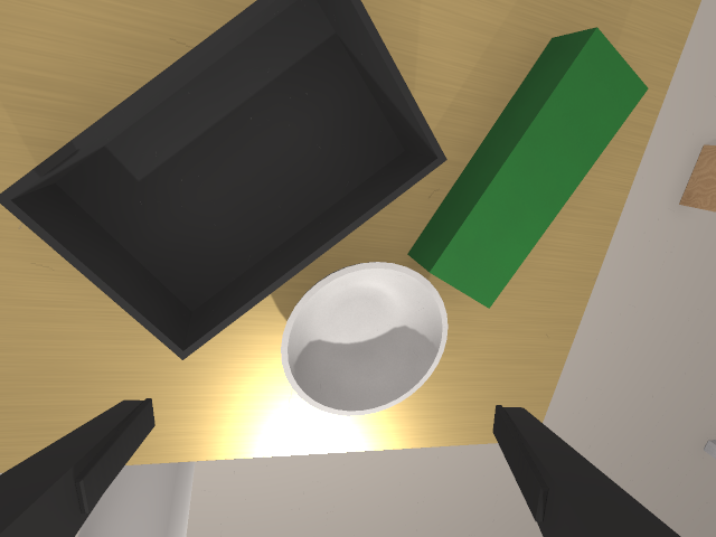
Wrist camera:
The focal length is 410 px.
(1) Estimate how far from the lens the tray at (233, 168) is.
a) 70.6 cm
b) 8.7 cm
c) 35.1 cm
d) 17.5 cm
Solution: d
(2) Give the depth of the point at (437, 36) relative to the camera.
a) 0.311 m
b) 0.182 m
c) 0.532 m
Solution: b
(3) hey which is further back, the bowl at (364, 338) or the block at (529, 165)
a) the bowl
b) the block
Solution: a
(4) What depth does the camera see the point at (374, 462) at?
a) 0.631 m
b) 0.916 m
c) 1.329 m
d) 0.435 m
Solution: c
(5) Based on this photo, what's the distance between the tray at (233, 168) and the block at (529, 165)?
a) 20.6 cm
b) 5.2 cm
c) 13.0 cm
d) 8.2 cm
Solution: c
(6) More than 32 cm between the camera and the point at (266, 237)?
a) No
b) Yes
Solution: a
